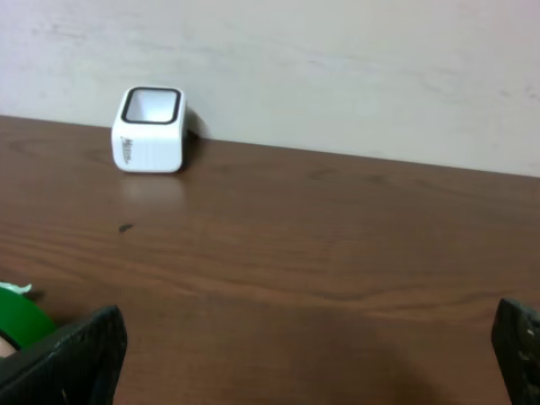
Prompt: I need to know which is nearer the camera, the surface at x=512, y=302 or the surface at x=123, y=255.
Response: The surface at x=512, y=302.

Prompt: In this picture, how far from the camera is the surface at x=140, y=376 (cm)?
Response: 26.1cm.

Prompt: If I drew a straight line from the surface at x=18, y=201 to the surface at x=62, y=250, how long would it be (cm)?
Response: 11.8cm.

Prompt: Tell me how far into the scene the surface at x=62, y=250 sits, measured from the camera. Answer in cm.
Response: 36.7cm.

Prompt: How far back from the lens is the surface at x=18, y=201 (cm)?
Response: 43.5cm.

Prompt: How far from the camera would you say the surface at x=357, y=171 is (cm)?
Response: 55.0cm.

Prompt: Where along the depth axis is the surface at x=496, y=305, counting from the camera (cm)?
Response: 32.5cm.

